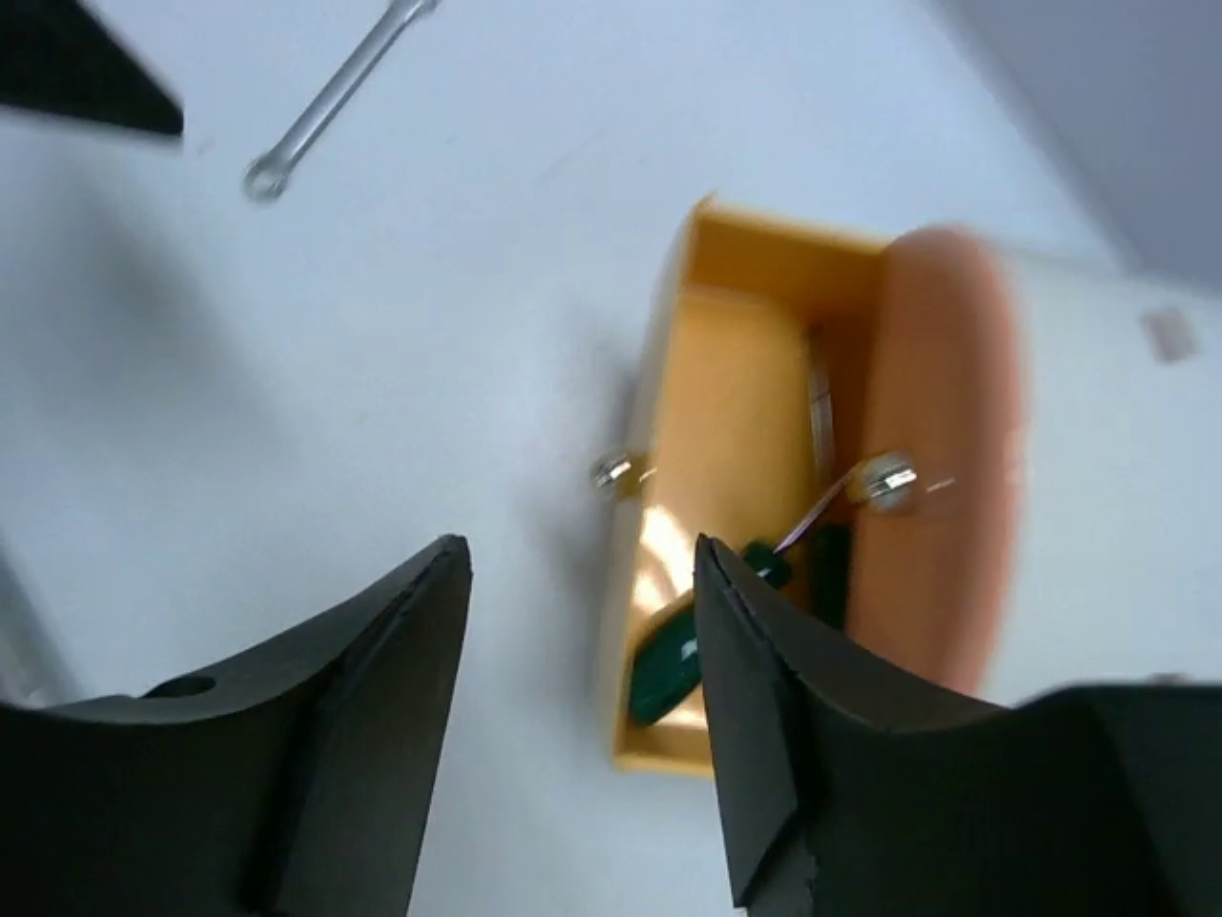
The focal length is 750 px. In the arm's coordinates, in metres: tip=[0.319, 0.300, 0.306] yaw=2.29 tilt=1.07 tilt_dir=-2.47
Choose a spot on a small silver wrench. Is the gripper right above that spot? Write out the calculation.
Small silver wrench: at (270, 172)
Spot straight below the gripper: (557, 589)
Gap right in the image ≈ -0.183 m
Gap up in the image ≈ 0.251 m
Image right, in the arm's axes = (cos(yaw), sin(yaw)) = (cos(2.29), sin(2.29)) = (-0.659, 0.752)
Image up, in the arm's axes = (-sin(yaw), cos(yaw)) = (-0.752, -0.659)
Move = gap right × image right + gap up × image up = -0.183 × (-0.659, 0.752) + 0.251 × (-0.752, -0.659) = (-0.068, -0.303) m
New position = tip + move = (0.319, 0.300) + (-0.068, -0.303) = (0.251, -0.003) m
Distance to move = √((-0.068)² + (-0.303)²) = 0.311 m
Lined up (within 0.02 m)? 0.311 ≥ 0.02, so no
